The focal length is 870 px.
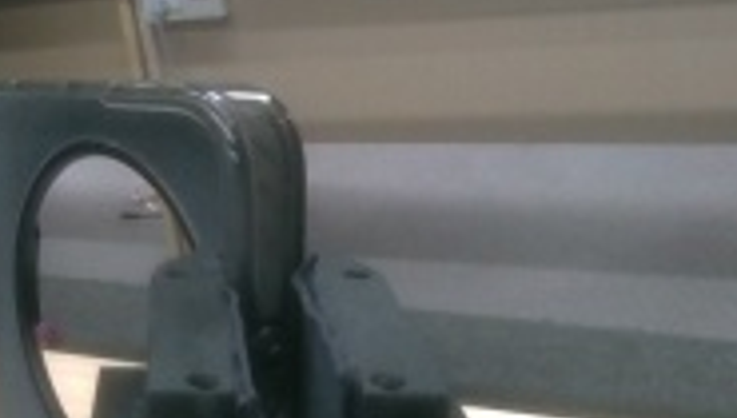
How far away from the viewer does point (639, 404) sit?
5.094 ft

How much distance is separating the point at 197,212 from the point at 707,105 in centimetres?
162.6

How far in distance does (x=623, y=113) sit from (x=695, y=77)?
121 millimetres

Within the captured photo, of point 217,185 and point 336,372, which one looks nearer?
point 336,372

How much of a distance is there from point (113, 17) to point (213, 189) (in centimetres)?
176.1

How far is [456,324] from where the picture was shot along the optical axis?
1.78 m

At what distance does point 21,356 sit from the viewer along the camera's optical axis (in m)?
0.14

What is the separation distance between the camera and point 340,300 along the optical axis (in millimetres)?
95

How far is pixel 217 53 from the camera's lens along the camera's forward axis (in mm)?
1752

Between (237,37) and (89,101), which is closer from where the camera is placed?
(89,101)

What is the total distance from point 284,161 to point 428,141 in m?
1.65

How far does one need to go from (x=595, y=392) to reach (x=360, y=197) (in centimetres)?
94.7

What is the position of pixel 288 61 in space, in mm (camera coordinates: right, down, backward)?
(-163, -290, -1736)

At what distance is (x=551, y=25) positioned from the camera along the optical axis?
161.1cm

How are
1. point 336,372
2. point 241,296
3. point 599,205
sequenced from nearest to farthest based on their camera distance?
point 336,372 → point 241,296 → point 599,205

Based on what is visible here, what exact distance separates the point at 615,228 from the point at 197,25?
3.457 feet

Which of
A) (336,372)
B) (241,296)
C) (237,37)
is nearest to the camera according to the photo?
(336,372)

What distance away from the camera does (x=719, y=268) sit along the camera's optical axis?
1935 millimetres

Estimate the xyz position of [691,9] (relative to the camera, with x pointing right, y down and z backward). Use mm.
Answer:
(500, -316, -1551)

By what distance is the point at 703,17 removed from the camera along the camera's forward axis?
1.55 metres

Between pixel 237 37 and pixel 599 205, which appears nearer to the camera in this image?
pixel 237 37

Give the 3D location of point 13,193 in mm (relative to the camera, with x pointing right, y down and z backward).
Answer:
(-59, -3, -137)

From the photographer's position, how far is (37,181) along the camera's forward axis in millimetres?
134
